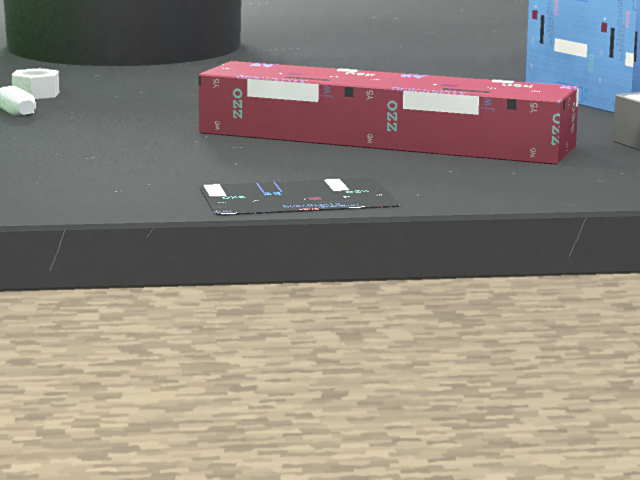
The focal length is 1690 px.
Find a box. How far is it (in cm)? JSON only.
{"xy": [390, 111], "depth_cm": 87.8}
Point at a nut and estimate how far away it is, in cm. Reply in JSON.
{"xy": [37, 82], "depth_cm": 100.7}
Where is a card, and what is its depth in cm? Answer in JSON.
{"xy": [297, 196], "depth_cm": 78.6}
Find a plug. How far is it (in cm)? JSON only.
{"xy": [16, 101], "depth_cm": 95.3}
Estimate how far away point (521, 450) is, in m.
2.797
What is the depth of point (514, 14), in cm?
136.2
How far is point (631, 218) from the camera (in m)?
0.767
